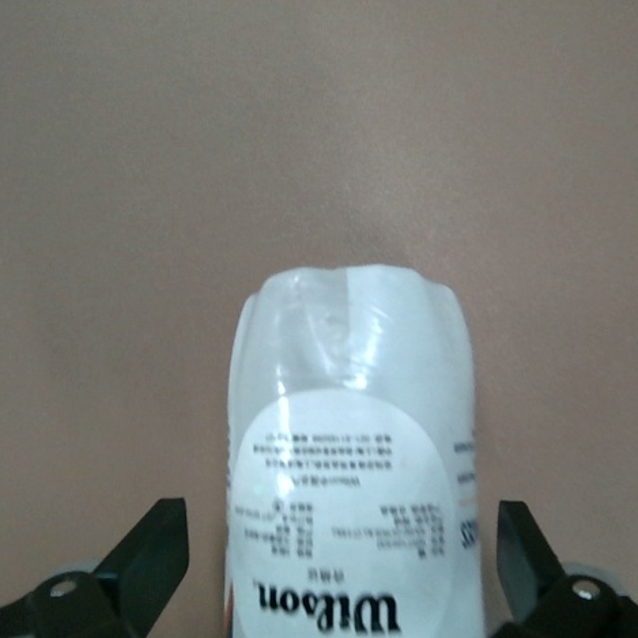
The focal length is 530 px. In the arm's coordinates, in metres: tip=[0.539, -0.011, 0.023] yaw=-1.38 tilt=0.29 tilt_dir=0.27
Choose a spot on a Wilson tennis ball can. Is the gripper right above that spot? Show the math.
Wilson tennis ball can: pixel (351, 464)
Going straight down, the gripper lands at: (342, 531)
Gap right in the picture ≈ 0.006 m
Gap up in the picture ≈ 0.022 m
Picture right, in the arm's axes = (cos(yaw), sin(yaw)) = (cos(-1.38), sin(-1.38)) = (0.190, -0.982)
Picture up, in the arm's axes = (-sin(yaw), cos(yaw)) = (0.982, 0.190)
Move = gap right × picture right + gap up × picture up = 0.006 × (0.190, -0.982) + 0.022 × (0.982, 0.190) = (0.023, -0.002) m
New position = tip + move = (0.539, -0.011) + (0.023, -0.002) = (0.562, -0.013) m
Length of the move = √(0.023² + (-0.002)²) = 0.023 m
Lined up (within 0.02 m)? 0.023 ≥ 0.02, so no
